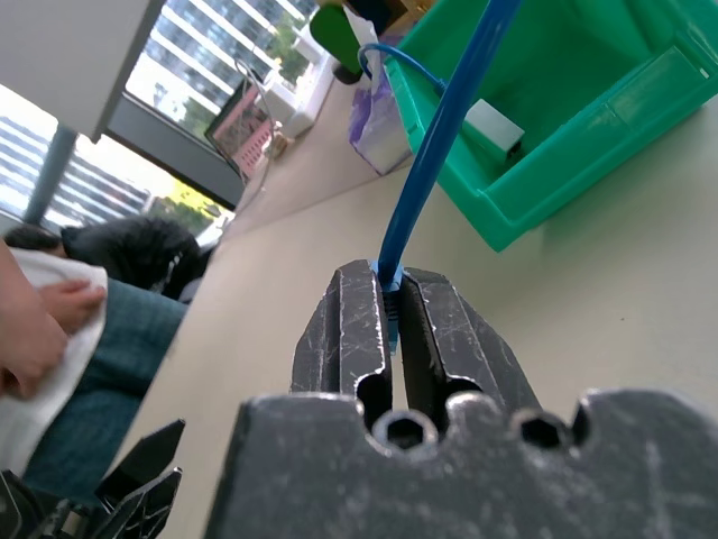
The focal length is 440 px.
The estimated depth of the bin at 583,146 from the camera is 19 cm.
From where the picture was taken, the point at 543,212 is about 21 cm away.
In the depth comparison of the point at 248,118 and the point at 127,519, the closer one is the point at 127,519.
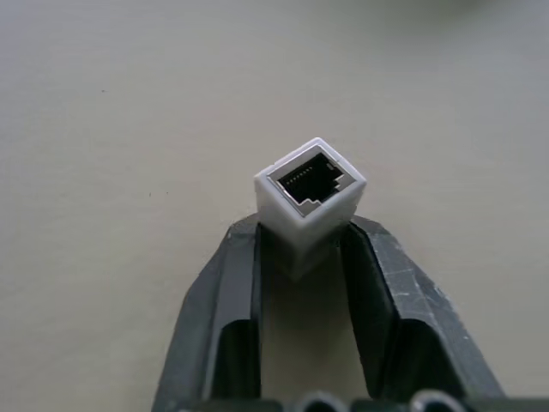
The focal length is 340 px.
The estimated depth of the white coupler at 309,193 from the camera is 8 cm.
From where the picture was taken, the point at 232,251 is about 7 cm away.
